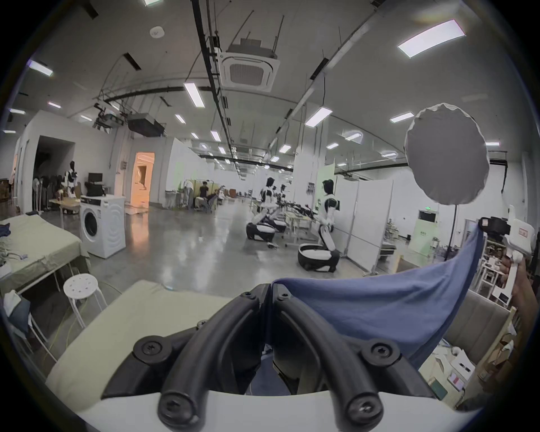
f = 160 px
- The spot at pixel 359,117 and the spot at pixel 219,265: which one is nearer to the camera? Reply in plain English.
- Checking the spot at pixel 359,117 against the spot at pixel 219,265, the one with less depth is the spot at pixel 219,265.
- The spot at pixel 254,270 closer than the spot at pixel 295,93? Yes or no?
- Yes
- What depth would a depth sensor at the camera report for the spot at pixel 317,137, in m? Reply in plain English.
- The distance from the camera to the spot at pixel 317,137 is 5.91 metres.
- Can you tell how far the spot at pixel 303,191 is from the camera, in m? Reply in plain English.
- The spot at pixel 303,191 is at a depth of 6.16 metres.
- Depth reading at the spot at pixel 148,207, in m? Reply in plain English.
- The camera is separated from the spot at pixel 148,207 by 5.66 metres.
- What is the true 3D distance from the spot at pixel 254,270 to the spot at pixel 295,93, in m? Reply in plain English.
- The spot at pixel 295,93 lies at a distance from the spot at pixel 254,270 of about 6.34 metres.
